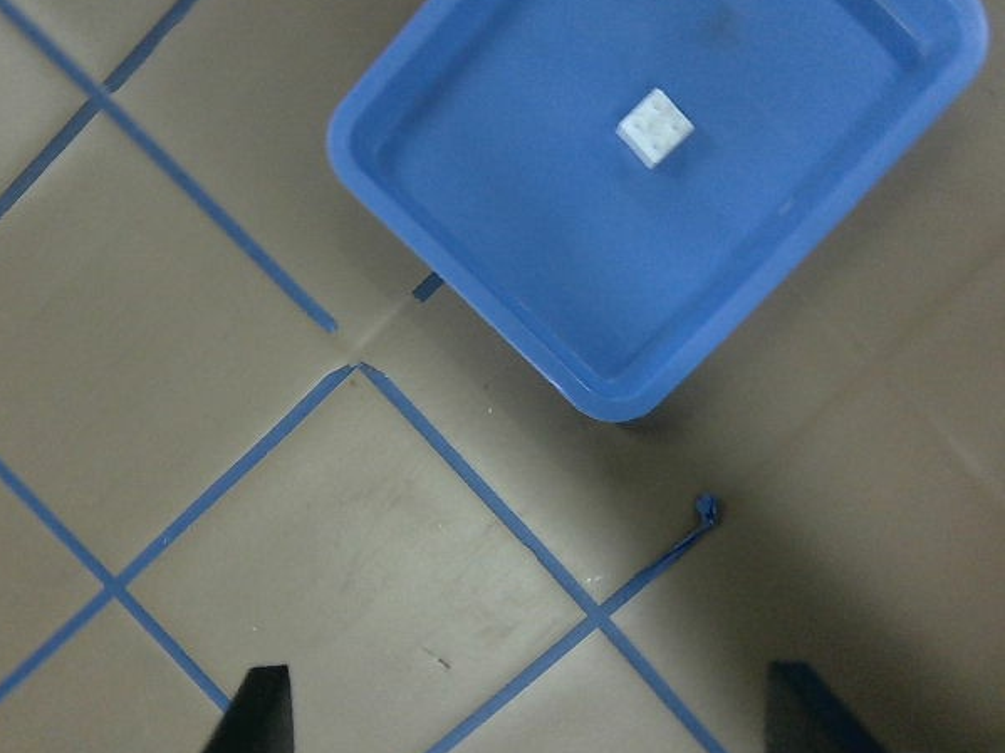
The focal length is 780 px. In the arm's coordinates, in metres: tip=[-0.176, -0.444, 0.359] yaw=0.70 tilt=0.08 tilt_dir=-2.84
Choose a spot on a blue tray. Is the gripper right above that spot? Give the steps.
Blue tray: pixel (614, 269)
Where the gripper would land: (531, 444)
Offset right in the picture ≈ 0.050 m
Offset up in the picture ≈ 0.109 m
Picture right, in the arm's axes = (cos(yaw), sin(yaw)) = (cos(0.70), sin(0.70)) = (0.765, 0.644)
Picture up, in the arm's axes = (-sin(yaw), cos(yaw)) = (-0.644, 0.765)
Move = offset right · picture right + offset up · picture up = 0.050 · (0.765, 0.644) + 0.109 · (-0.644, 0.765) = (-0.032, 0.116) m
Target = tip + move = (-0.176, -0.444) + (-0.032, 0.116) = (-0.208, -0.328) m
Distance to move = √((-0.032)² + 0.116²) = 0.120 m
Lined up (within 0.02 m)? 0.120 ≥ 0.02, so no
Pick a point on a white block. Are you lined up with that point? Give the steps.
White block: pixel (656, 126)
Where the gripper would land: (531, 444)
Offset right in the picture ≈ 0.074 m
Offset up in the picture ≈ 0.192 m
Picture right, in the arm's axes = (cos(yaw), sin(yaw)) = (cos(0.70), sin(0.70)) = (0.765, 0.644)
Picture up, in the arm's axes = (-sin(yaw), cos(yaw)) = (-0.644, 0.765)
Move = offset right · picture right + offset up · picture up = 0.074 · (0.765, 0.644) + 0.192 · (-0.644, 0.765) = (-0.067, 0.195) m
Target = tip + move = (-0.176, -0.444) + (-0.067, 0.195) = (-0.243, -0.249) m
Distance to move = √((-0.067)² + 0.195²) = 0.206 m
Lined up (within 0.02 m)? 0.206 ≥ 0.02, so no
